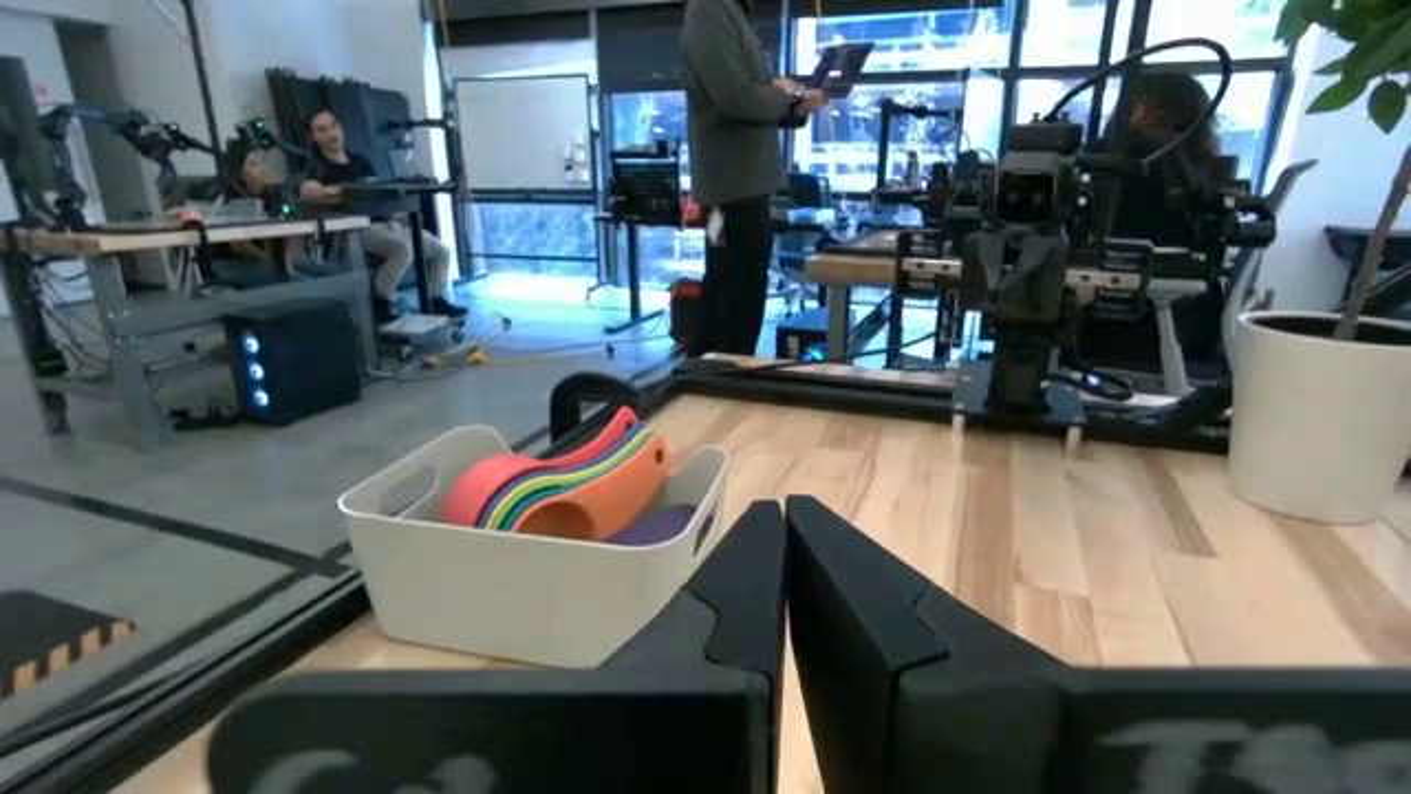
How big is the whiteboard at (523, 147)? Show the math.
Physical size ≈ 77.9 cm
Endpoints: (522, 79), (525, 191)
Size in the image = √((525 - 522)² + (191 - 79)²) = 112 px
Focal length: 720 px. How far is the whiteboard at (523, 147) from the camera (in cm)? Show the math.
Distance from the camera = focal length × physical size / size in the image = 720 × 77.9 / 112 = 500.8 cm
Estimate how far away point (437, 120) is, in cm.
498.1
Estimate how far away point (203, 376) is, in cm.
334.8
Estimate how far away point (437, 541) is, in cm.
35.3
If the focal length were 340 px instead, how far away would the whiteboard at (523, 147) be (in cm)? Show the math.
Distance from the camera = focal length × physical size / size in the image = 340 × 77.9 / 112 = 236.5 cm
